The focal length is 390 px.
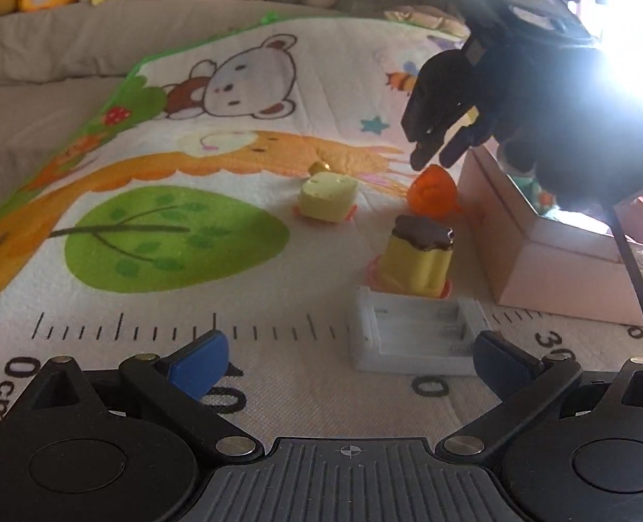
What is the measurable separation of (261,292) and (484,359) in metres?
0.13

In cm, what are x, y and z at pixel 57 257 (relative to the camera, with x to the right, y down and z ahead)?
(-17.4, 0.0, 21.1)

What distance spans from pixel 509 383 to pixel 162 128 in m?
0.53

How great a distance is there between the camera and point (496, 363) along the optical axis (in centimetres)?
11.5

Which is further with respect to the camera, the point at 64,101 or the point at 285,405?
the point at 64,101

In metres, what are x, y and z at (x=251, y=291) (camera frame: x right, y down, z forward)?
(-0.040, 0.017, 0.218)

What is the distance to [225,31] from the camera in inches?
40.43

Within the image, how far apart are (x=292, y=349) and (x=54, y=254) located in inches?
6.81

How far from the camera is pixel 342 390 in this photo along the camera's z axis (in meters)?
0.17

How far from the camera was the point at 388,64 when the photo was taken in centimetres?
58.1

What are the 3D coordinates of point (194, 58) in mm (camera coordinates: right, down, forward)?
(-264, -404, 674)

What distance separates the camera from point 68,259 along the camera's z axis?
0.692 ft

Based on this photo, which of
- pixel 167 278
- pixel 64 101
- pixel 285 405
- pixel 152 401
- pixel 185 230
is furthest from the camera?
pixel 64 101

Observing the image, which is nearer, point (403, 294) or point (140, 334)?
point (140, 334)

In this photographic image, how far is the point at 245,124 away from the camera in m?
0.55

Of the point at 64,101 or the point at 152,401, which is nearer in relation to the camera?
the point at 152,401

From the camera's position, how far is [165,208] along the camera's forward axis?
278 mm

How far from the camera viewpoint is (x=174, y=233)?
9.96 inches

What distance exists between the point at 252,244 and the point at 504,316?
0.576ft

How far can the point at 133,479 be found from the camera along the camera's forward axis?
0.05m

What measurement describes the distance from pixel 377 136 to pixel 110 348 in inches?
18.94

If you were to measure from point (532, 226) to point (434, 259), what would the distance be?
0.216ft

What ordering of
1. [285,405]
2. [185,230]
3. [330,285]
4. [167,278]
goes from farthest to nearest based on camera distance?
[185,230], [330,285], [167,278], [285,405]
